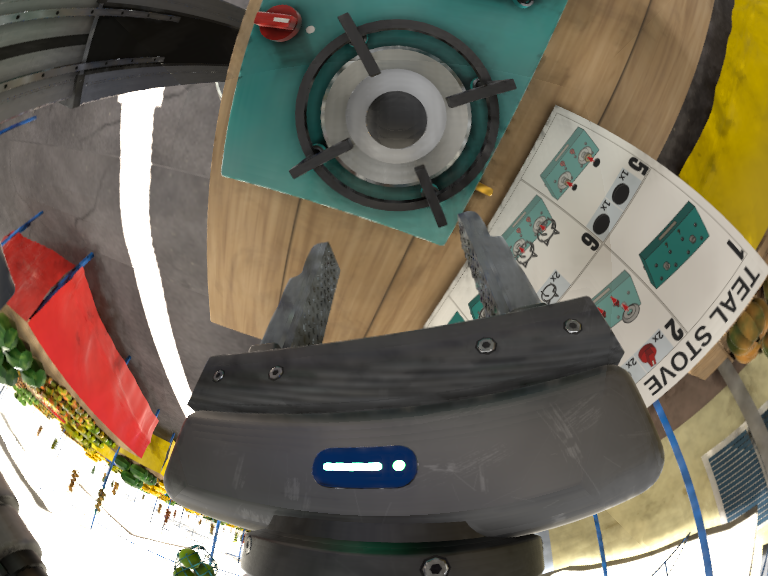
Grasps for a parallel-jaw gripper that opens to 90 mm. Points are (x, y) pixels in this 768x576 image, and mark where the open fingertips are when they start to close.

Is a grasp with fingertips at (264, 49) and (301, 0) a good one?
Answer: Yes

